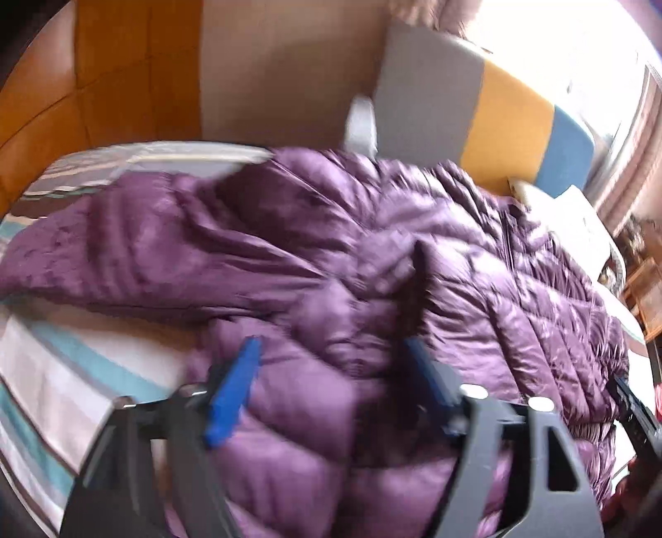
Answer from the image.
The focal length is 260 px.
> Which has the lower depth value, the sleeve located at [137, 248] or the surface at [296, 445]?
surface at [296, 445]
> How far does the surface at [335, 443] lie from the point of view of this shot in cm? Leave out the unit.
9
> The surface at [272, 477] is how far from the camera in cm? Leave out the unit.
8
